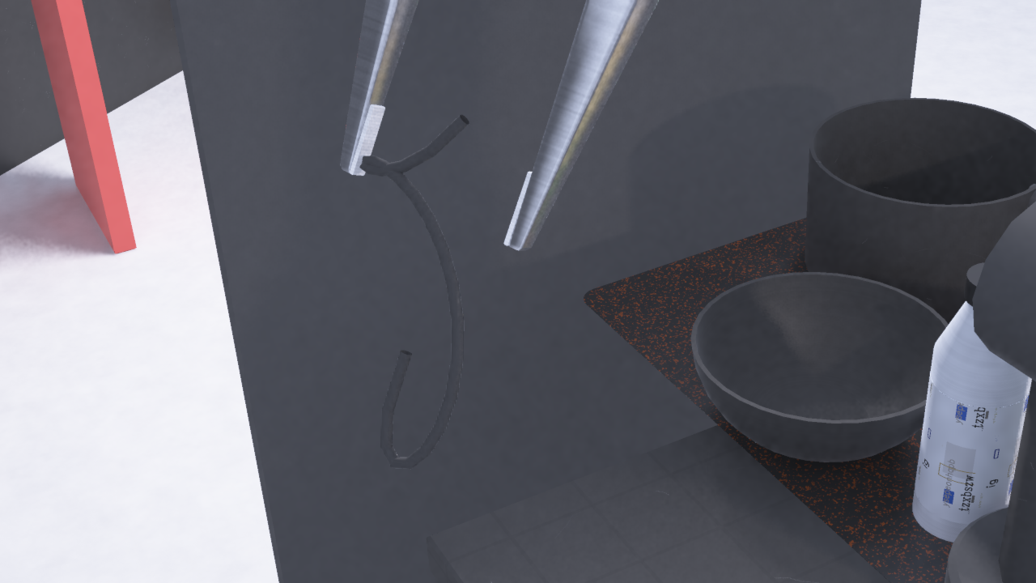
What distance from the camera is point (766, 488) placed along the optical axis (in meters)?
0.858

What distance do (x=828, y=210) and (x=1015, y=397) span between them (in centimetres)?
27.4

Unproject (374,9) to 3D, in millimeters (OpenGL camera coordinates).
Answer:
(-44, 86, -432)

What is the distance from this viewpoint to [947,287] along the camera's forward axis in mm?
979

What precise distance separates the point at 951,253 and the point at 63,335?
6.952 ft

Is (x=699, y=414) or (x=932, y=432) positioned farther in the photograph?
(x=699, y=414)

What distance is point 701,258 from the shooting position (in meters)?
1.083

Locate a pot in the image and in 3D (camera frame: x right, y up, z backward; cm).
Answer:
[920,170], at (31.5, 9.5, -111.1)

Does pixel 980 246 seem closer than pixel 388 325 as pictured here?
Yes

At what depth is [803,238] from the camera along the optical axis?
43.35 inches

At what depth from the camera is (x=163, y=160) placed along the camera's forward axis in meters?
3.336

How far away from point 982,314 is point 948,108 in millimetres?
450

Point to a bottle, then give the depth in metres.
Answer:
(967,427), 0.767 metres

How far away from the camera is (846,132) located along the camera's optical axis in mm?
1082

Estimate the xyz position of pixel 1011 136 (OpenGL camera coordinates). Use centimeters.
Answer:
(36.6, 11.5, -105.3)

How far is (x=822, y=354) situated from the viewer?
37.22 inches

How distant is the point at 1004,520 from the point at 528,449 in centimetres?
62.1

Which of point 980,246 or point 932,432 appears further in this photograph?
point 980,246

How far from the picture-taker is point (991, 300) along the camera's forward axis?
0.660 meters
